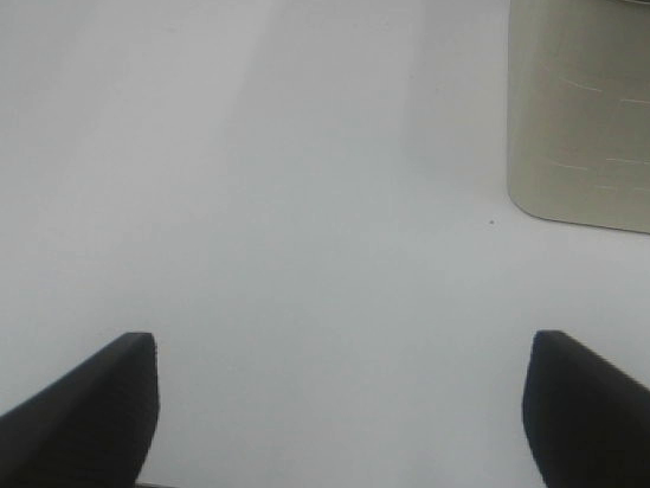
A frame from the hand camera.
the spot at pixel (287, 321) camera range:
40.6 centimeters
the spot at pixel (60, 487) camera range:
8.4 centimeters
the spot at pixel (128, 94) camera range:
55.4 centimeters
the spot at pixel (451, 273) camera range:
42.6 centimeters
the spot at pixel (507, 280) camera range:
42.1 centimeters
